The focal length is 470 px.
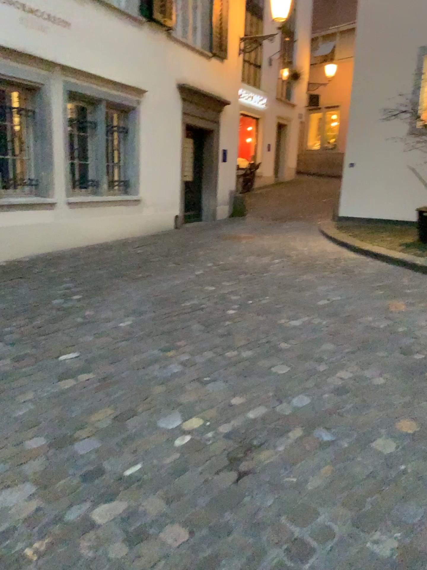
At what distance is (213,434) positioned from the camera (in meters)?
2.21

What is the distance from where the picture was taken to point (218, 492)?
182 centimetres

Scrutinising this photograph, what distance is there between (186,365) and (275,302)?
1568mm

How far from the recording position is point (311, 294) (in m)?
4.62

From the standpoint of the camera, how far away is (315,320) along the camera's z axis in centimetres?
383

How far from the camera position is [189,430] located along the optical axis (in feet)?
7.36

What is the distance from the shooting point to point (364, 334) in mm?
3566

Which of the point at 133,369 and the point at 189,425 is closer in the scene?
the point at 189,425

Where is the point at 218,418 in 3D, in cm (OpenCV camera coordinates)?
(3, 70, 235)

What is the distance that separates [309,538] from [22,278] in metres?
4.18

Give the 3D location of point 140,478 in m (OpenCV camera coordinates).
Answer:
(-0.29, 0.80, 1.88)

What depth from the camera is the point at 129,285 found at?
4812mm

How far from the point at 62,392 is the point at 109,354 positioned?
55cm

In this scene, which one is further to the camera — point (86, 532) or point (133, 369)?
point (133, 369)

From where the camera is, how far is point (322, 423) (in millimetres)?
2322

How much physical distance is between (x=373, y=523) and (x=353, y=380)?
1.15 metres

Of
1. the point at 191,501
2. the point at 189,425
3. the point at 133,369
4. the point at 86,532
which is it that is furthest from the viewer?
the point at 133,369

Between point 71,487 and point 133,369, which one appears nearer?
point 71,487

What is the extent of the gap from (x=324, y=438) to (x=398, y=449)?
32cm

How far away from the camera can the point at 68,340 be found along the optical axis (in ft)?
10.8

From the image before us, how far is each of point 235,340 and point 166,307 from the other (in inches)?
37.1

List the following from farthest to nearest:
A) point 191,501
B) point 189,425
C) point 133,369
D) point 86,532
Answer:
point 133,369
point 189,425
point 191,501
point 86,532

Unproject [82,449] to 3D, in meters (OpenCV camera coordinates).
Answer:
(-0.57, 0.75, 2.06)
